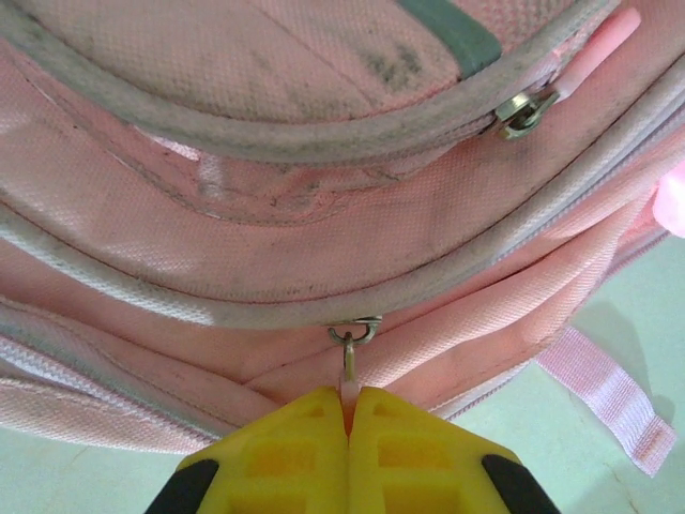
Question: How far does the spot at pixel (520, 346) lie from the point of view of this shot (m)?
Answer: 0.127

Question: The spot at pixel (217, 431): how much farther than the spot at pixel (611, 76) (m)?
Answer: 0.022

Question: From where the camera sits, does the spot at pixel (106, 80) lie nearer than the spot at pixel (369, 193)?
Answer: yes

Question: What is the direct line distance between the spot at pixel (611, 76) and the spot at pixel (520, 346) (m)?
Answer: 0.077

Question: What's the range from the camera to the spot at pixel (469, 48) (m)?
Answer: 0.071

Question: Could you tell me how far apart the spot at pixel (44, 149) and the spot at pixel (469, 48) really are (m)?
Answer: 0.081

